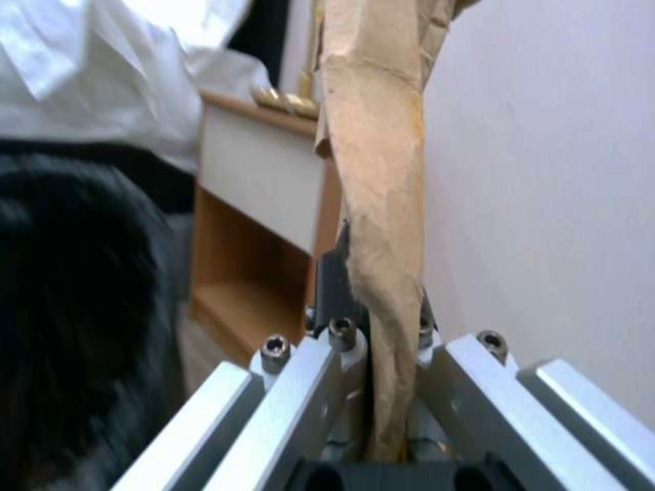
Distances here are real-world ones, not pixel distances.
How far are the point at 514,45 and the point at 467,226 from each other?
283mm

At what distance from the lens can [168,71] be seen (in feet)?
2.55

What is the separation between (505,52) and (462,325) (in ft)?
1.43

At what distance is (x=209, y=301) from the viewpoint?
813 mm

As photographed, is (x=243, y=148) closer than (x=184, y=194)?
Yes

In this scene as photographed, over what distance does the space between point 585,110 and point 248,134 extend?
0.61 meters

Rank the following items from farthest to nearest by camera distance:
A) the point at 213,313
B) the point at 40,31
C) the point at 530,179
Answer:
the point at 213,313 → the point at 530,179 → the point at 40,31

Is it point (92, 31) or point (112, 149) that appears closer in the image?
point (92, 31)

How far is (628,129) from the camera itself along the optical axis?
1.814ft

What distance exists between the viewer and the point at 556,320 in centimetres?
63.4

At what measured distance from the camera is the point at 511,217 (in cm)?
67.1

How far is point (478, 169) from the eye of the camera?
2.306ft

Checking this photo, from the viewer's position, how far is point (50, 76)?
21.04 inches

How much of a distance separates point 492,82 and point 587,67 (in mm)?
155

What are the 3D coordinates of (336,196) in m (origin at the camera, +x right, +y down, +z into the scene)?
(0.016, -0.066, 0.601)

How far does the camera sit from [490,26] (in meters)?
0.67

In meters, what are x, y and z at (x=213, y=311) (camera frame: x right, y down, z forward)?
(-0.270, 0.118, 0.783)
